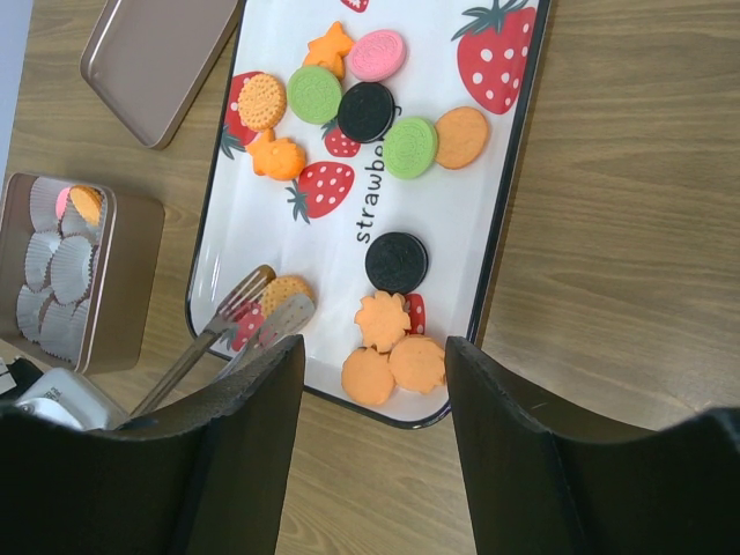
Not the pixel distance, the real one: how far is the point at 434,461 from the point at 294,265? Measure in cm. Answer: Around 18.7 cm, point to point.
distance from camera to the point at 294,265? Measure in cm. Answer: Approximately 37.5 cm.
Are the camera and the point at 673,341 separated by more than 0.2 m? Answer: yep
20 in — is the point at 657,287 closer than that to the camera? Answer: yep
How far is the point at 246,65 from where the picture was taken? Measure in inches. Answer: That's 15.5 in.
